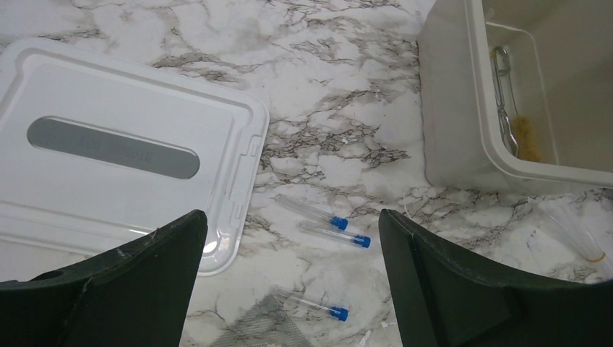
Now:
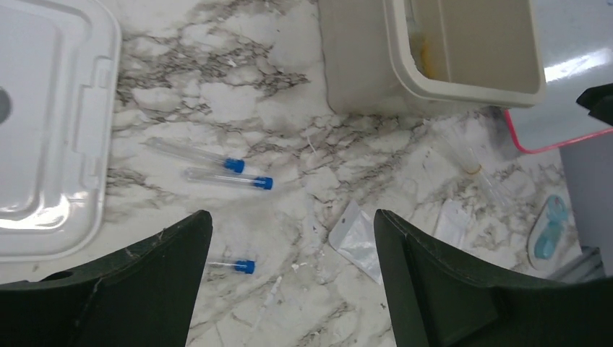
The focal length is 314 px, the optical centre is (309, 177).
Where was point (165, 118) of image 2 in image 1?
[290, 181]
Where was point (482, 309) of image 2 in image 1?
on the gripper
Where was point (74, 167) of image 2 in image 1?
[226, 210]
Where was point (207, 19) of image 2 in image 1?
[329, 107]
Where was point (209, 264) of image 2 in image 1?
[307, 305]
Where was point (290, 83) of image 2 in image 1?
[392, 158]
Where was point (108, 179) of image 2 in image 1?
[245, 223]
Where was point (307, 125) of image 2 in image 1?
[405, 194]
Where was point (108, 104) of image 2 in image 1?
[254, 167]
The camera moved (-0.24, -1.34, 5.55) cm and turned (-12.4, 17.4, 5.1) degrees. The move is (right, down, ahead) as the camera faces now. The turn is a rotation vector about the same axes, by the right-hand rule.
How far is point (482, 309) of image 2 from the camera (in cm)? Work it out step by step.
In image 1: it moves with the camera, so can't triangulate
Depth ~ 6.0 cm
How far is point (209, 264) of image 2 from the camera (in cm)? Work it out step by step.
In image 1: (307, 305)
Lens distortion: small
With the camera's turn undone = (307, 305) rotated by (12.4, -17.4, -5.1) degrees = (220, 238)
Shift in y = 238 - 264 = -26 px
Pixels from centre = 238 - 177 = 61 px
Depth = (focal length * move down - pixels from centre * move ahead) / shift = (314 * (-1.34) - 61 * 5.55) / (-26) = (-420.76 - 338.55) / (-26) = -759.31 / (-26) = 29.2 cm
